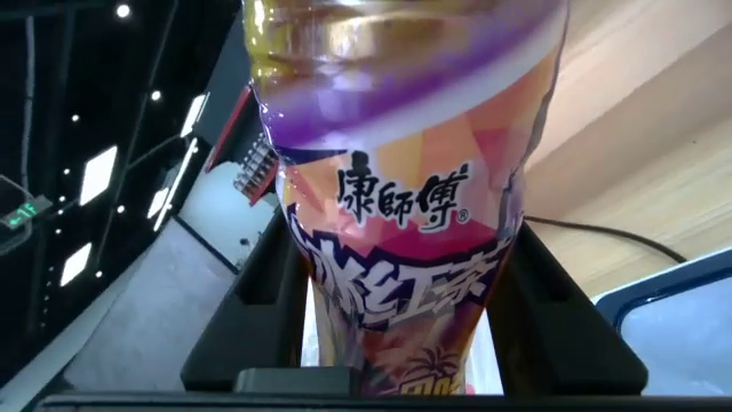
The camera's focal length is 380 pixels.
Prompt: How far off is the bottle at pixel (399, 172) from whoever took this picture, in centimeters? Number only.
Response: 7

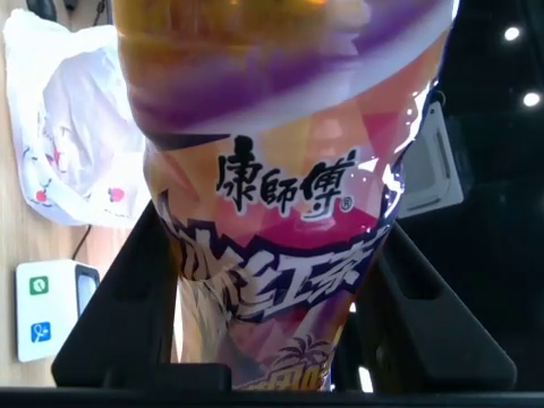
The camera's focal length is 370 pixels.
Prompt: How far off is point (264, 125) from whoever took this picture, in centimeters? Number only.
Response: 6

